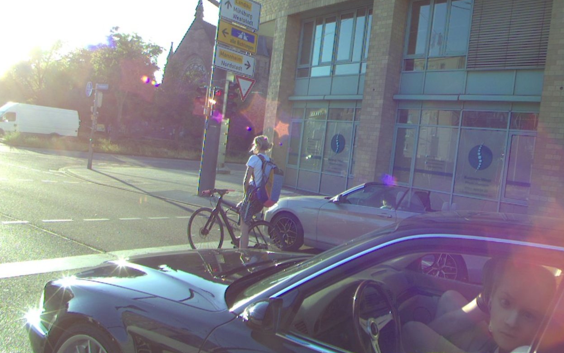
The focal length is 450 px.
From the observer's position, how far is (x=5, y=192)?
10.3 metres

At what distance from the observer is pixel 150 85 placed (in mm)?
61216

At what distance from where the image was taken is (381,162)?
14.3 m

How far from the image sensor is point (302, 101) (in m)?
18.3

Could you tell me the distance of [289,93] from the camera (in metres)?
18.6

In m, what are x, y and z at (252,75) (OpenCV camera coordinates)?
(-0.89, -3.05, 14.10)

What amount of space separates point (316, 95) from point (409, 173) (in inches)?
209

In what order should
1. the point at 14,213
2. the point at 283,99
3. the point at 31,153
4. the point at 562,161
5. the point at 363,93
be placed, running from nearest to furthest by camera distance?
the point at 14,213
the point at 562,161
the point at 363,93
the point at 283,99
the point at 31,153

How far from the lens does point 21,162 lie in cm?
1882

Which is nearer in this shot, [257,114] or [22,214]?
[22,214]

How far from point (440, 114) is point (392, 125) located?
176cm

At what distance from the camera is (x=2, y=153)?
2137cm

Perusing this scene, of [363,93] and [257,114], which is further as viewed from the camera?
[257,114]

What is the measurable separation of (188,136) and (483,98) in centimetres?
7232

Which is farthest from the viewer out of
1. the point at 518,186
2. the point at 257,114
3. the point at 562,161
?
the point at 257,114

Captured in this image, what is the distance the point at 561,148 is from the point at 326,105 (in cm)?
858

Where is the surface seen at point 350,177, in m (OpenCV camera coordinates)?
(2.47, 0.05, 15.95)

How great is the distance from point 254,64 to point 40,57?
8014 centimetres

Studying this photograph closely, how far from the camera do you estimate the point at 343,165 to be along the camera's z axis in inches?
641

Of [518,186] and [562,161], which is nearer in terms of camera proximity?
[562,161]

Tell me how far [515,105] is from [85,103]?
241ft

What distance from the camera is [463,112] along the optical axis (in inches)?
507

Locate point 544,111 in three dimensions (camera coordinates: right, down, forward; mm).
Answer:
(6536, -1554, 10670)
